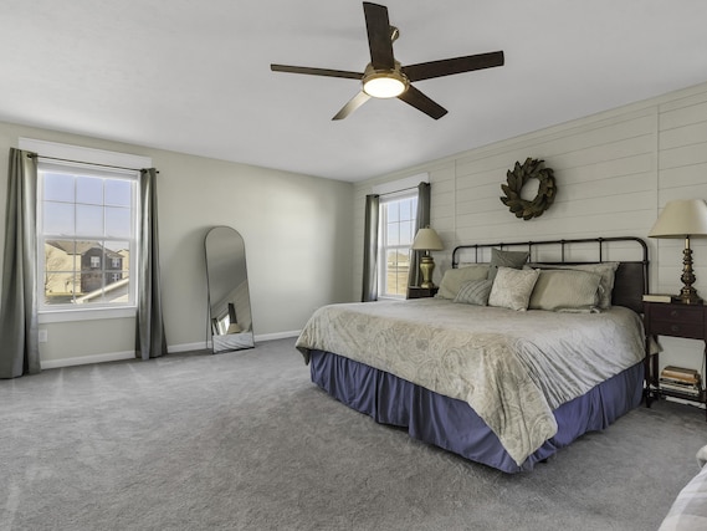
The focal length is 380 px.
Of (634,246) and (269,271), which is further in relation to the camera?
(269,271)

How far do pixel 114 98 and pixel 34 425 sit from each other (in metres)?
2.60

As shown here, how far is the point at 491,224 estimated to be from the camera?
4.45 metres

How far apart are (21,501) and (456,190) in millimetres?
4643

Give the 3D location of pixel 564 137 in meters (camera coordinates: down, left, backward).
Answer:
(-1.26, -2.08, -3.81)

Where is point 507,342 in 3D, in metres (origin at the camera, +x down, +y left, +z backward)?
(0.40, -0.81, -2.03)

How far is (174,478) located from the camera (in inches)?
78.1

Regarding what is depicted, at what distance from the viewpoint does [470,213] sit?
4.67 metres

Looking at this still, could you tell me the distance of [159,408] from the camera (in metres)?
2.94

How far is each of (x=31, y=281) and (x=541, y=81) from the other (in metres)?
4.99

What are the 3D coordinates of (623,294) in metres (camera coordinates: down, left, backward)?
(0.25, -2.34, -3.37)

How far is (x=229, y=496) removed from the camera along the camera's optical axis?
1.83 metres

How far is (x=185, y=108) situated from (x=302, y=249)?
9.36 ft

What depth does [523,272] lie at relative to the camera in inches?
135

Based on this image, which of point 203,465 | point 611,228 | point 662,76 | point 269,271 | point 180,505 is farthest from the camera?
point 269,271

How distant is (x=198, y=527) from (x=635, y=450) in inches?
96.3

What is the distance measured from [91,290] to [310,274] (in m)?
2.87

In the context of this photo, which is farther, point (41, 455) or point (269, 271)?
point (269, 271)

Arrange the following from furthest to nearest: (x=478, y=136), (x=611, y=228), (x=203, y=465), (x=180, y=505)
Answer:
(x=478, y=136), (x=611, y=228), (x=203, y=465), (x=180, y=505)

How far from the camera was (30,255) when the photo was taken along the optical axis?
380cm

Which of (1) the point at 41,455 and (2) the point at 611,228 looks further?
(2) the point at 611,228

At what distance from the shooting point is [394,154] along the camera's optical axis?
16.0 ft

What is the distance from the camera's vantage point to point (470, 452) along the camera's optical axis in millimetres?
2147
